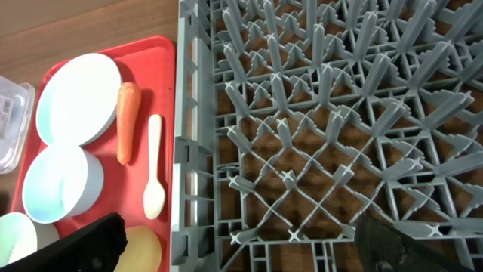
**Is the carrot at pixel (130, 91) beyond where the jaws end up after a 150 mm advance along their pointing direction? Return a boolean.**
true

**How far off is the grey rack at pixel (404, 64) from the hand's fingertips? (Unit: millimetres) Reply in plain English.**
Straight-line range from the fingertips to the grey rack: 318 mm.

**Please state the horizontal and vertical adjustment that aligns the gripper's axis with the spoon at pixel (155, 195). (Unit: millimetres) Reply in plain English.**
Aligning the claw with the spoon at pixel (155, 195) in the gripper's frame takes 119 mm to the left and 148 mm down.

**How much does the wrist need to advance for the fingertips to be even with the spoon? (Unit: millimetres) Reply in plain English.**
In the pointing direction, the distance still to close between the jaws and the spoon is 205 mm.

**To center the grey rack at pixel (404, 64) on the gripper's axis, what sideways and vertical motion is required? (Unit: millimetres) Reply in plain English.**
The sideways and vertical offset from the gripper's axis to the grey rack at pixel (404, 64) is 205 mm to the right and 26 mm up.

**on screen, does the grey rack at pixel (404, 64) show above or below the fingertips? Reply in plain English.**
The grey rack at pixel (404, 64) appears above the fingertips in the image.

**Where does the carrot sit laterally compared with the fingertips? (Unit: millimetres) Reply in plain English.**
The left/right displacement of the carrot relative to the tool tip is 173 mm to the left.

